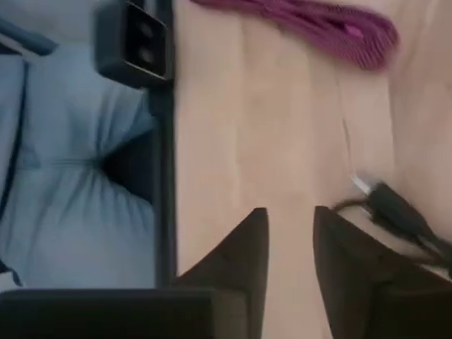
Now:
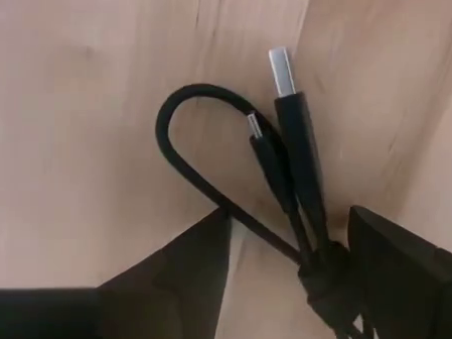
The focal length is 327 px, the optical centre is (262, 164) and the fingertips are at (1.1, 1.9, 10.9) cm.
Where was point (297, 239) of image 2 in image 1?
[429, 255]
